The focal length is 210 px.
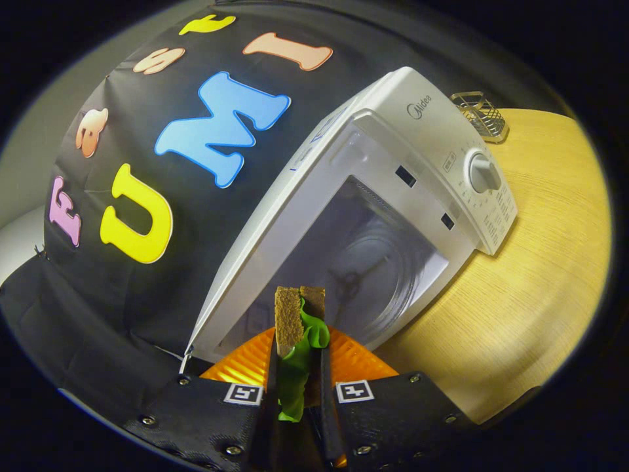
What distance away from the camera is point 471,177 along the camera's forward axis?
0.452ft

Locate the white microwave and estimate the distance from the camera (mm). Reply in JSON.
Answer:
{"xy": [399, 196], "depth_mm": 163}

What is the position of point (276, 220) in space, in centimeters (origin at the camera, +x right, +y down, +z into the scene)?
(-2.6, -1.2, 14.4)

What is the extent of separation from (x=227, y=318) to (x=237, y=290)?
41 mm

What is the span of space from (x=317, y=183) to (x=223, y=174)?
48.9 centimetres

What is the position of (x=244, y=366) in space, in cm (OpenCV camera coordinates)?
(-3.2, 7.1, 8.0)

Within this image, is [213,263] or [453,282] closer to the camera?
[453,282]

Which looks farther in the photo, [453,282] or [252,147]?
[252,147]

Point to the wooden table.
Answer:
(529, 281)

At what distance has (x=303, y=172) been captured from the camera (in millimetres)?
139

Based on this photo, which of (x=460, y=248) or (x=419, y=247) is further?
(x=419, y=247)

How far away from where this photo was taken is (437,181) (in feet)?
0.49

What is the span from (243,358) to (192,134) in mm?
634

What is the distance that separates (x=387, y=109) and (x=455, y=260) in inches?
8.22

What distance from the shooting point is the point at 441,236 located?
197 mm

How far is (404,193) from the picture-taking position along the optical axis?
161 millimetres

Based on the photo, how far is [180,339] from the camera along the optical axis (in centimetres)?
66.2

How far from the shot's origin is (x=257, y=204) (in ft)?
1.89

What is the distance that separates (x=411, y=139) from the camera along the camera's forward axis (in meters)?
0.13
